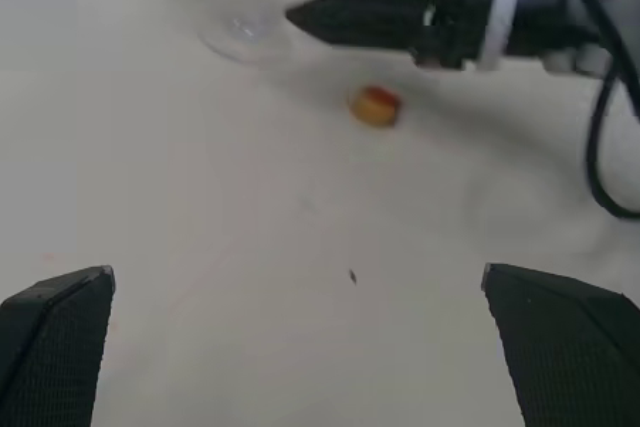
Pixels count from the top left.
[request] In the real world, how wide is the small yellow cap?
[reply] 3.0cm
